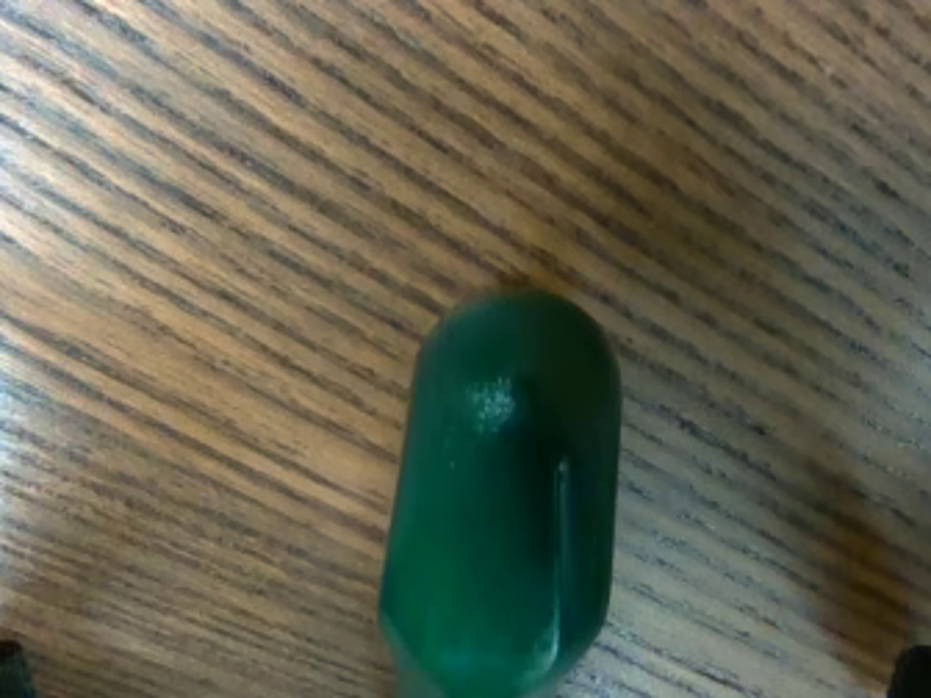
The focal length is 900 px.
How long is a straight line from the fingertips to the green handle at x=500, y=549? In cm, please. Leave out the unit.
3.4
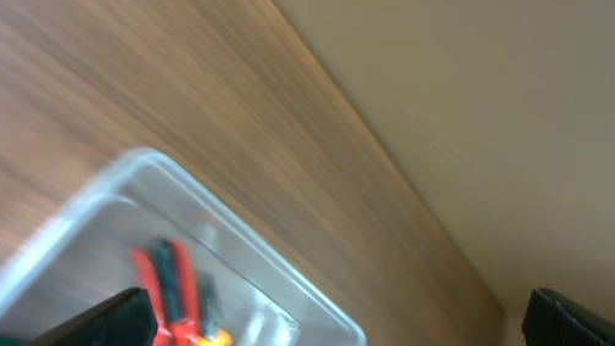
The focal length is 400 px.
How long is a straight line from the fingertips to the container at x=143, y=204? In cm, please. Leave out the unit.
32.5
